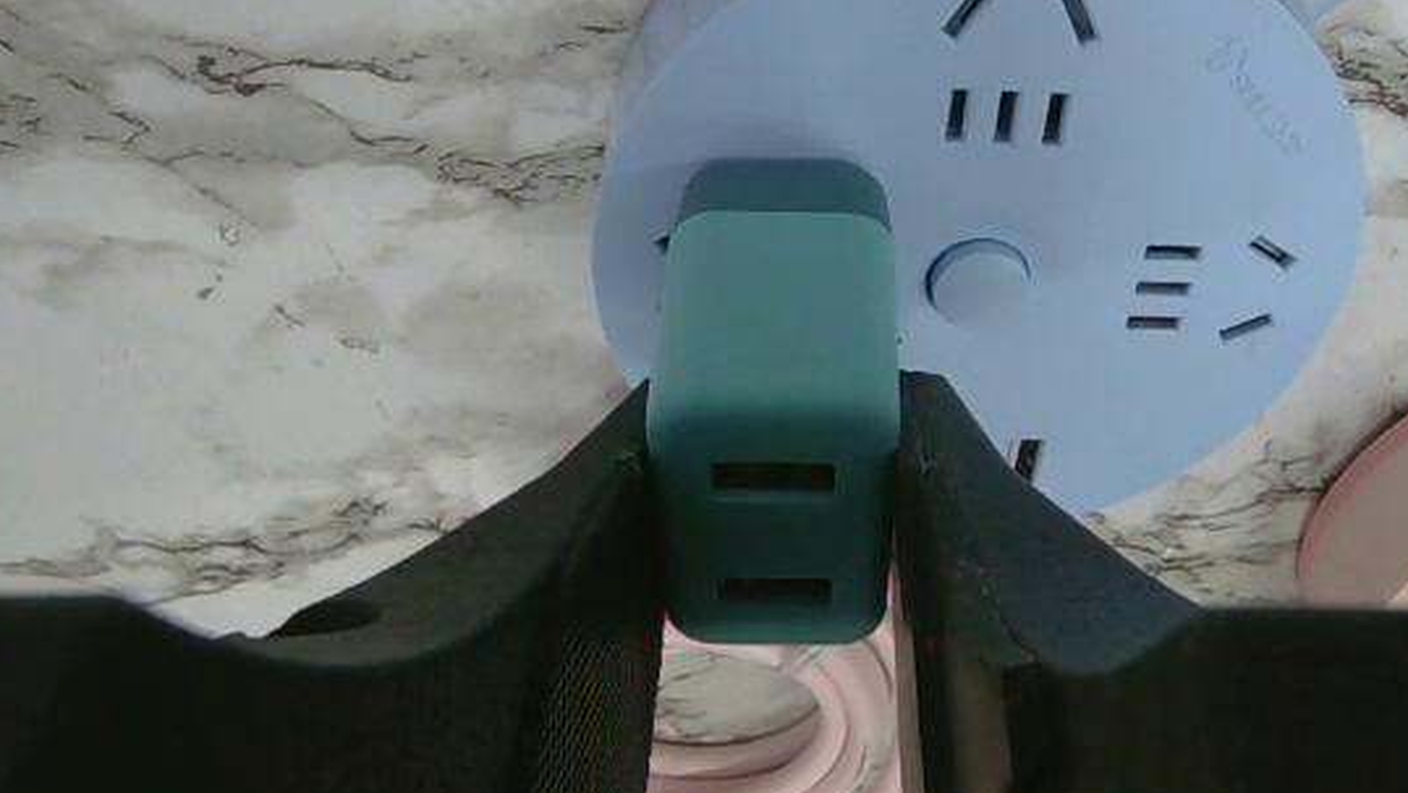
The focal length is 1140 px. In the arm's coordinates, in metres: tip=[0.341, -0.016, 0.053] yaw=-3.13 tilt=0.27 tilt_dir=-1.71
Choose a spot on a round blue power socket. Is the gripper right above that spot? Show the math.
Round blue power socket: at (1084, 179)
Spot straight below the gripper: (787, 398)
Error right in the picture ≈ 0.039 m
Error up in the picture ≈ 0.024 m
Picture right, in the arm's axes = (cos(yaw), sin(yaw)) = (cos(-3.13), sin(-3.13)) = (-1.000, -0.012)
Picture up, in the arm's axes = (-sin(yaw), cos(yaw)) = (0.012, -1.000)
Move = error right * picture right + error up * picture up = 0.039 * (-1.000, -0.012) + 0.024 * (0.012, -1.000) = (-0.039, -0.024) m
Goal = tip + move = (0.341, -0.016) + (-0.039, -0.024) = (0.302, -0.040) m
Length of the move = sqrt((-0.039)^2 + (-0.024)^2) = 0.046 m
Lined up (within 0.02 m)? 0.046 >= 0.02, so no
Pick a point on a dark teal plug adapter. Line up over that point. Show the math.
Dark teal plug adapter: at (775, 401)
Spot straight below the gripper: (787, 398)
Error right in the picture ≈ -0.001 m
Error up in the picture ≈ 0.022 m
Picture right, in the arm's axes = (cos(yaw), sin(yaw)) = (cos(-3.13), sin(-3.13)) = (-1.000, -0.012)
Picture up, in the arm's axes = (-sin(yaw), cos(yaw)) = (0.012, -1.000)
Move = error right * picture right + error up * picture up = -0.001 * (-1.000, -0.012) + 0.022 * (0.012, -1.000) = (0.001, -0.022) m
Goal = tip + move = (0.341, -0.016) + (0.001, -0.022) = (0.342, -0.038) m
Length of the move = sqrt(0.001^2 + (-0.022)^2) = 0.022 m
Already lined up (within 0.02 m)? 0.022 >= 0.02, so no
